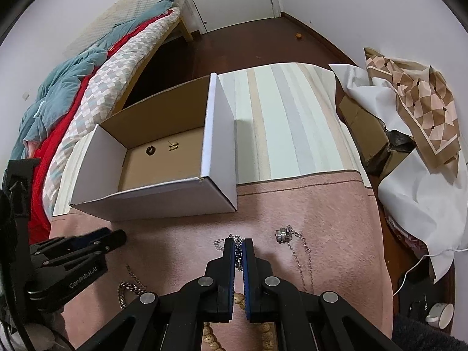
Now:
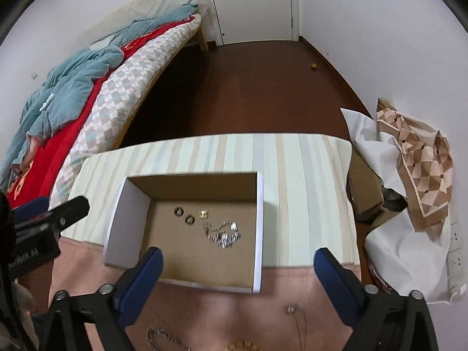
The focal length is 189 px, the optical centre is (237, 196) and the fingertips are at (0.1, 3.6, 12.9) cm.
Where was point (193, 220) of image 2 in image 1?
[163, 153]
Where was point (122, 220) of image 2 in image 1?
[92, 162]
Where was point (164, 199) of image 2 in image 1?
[138, 145]
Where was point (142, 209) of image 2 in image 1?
[116, 156]
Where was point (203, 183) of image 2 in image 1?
[165, 105]
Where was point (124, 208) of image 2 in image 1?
[95, 152]
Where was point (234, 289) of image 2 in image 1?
[179, 181]
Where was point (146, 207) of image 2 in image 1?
[121, 156]
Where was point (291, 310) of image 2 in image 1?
[285, 237]
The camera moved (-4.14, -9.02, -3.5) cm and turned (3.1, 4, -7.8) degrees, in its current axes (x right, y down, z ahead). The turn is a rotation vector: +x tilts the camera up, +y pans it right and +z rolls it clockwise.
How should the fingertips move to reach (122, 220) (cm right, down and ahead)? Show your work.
In image 1: (92, 162)
Lens distortion: too large to triangulate
Depth ≈ 21.1 cm
Right of the camera ≈ -15.1 cm
Down from the camera ≈ 3.1 cm
Offset = (right, down, depth) − fingertips = (-15.1, 3.1, 21.1) − (0.1, 3.6, 12.9) = (-15.2, -0.5, 8.2) cm
Is that point where the fingertips would close? no
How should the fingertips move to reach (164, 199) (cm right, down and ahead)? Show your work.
In image 1: (138, 145)
Lens distortion: too large to triangulate
Depth ≈ 27.3 cm
Right of the camera ≈ -11.2 cm
Down from the camera ≈ 0.5 cm
Offset = (right, down, depth) − fingertips = (-11.2, 0.5, 27.3) − (0.1, 3.6, 12.9) = (-11.3, -3.1, 14.4) cm
Is that point where the fingertips would close? no
